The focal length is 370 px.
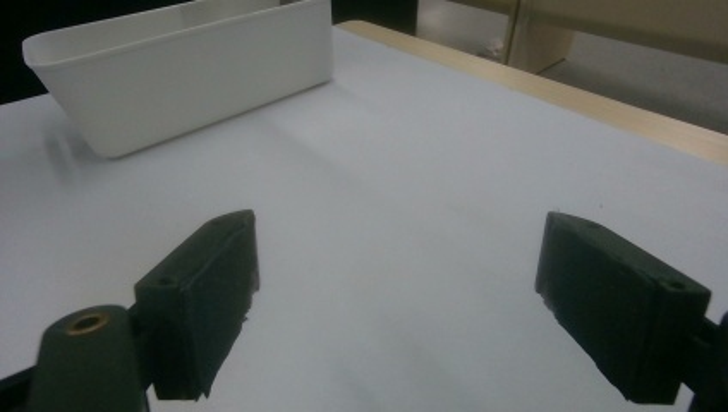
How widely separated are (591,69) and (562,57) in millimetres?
170

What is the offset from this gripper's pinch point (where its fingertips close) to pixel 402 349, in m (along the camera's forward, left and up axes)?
(0.088, -0.012, -0.071)

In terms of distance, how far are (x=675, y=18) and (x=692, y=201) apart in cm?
142.5

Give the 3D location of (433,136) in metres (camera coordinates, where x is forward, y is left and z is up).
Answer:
(0.351, -0.066, 0.065)

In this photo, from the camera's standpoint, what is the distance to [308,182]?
310 millimetres

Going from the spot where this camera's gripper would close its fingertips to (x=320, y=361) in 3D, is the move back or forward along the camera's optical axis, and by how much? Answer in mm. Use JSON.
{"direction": "forward", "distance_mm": 86}

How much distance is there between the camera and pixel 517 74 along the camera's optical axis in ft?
1.60

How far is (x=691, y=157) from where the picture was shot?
1.013ft

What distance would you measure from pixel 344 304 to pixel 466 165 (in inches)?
6.46

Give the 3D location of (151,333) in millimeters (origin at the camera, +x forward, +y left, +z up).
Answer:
(63, 36, -22)

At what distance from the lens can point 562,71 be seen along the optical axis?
6.585 feet

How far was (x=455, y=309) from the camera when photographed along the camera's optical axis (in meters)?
0.22

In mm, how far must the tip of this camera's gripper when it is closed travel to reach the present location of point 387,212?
168

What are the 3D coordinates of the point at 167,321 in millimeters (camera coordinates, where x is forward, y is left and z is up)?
(63, 33, -20)

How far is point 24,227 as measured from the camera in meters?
0.29

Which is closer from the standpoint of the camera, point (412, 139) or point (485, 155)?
point (485, 155)

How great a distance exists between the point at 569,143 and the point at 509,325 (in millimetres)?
203

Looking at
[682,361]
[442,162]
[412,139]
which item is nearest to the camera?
[682,361]

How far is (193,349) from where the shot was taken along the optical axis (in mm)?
64

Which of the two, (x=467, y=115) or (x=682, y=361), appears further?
(x=467, y=115)

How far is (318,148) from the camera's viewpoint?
0.34 meters

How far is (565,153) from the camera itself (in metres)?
0.32

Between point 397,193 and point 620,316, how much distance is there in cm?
22.8

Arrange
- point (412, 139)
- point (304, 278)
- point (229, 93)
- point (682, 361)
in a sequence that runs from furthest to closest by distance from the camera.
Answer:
point (229, 93)
point (412, 139)
point (304, 278)
point (682, 361)

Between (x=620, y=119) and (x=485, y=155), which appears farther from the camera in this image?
(x=620, y=119)

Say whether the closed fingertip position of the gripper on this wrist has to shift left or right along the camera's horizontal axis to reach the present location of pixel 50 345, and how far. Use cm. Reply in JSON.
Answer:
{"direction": "left", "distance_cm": 5.5}
